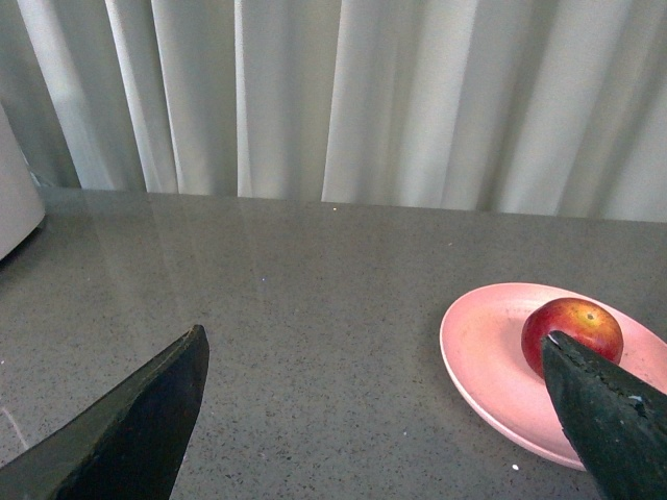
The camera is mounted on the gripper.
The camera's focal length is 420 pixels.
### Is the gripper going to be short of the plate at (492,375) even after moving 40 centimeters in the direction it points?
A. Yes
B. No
B

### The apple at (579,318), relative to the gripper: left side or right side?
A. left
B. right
B

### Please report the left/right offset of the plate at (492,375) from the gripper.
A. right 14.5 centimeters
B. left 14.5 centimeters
A

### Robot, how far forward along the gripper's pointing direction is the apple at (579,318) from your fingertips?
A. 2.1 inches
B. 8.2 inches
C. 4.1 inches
B

